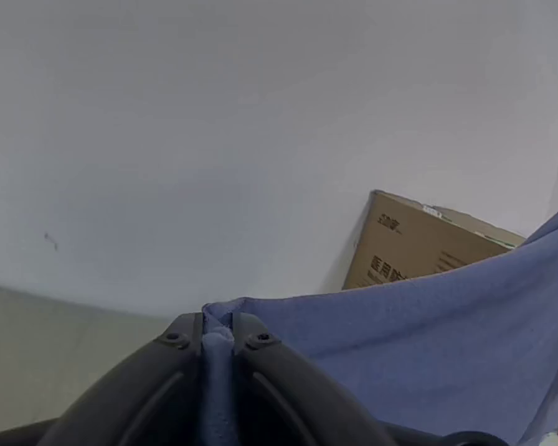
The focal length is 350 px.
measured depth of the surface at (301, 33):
88.9 cm
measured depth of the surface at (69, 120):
73.0 cm
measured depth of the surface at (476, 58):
117.3 cm
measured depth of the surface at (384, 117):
108.2 cm
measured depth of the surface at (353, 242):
119.0 cm
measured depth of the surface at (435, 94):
113.8 cm
